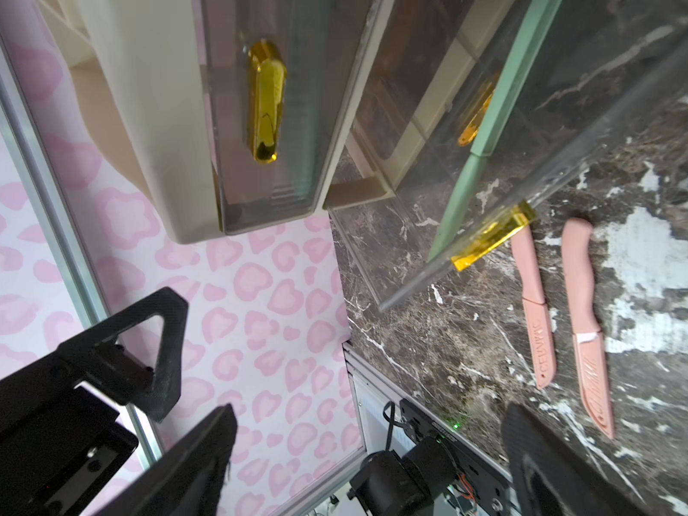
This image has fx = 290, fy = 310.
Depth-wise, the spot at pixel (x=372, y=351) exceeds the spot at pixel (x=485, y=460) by two hundred ten millimetres.
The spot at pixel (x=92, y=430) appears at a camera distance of one hundred fifty-seven millimetres.
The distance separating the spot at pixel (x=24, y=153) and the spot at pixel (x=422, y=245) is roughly five hundred fourteen millimetres.
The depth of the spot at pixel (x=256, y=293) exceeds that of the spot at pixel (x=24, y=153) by one hundred ninety-three millimetres.
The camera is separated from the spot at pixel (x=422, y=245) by three hundred sixty millimetres.
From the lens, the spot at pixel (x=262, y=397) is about six hundred twenty-three millimetres away.
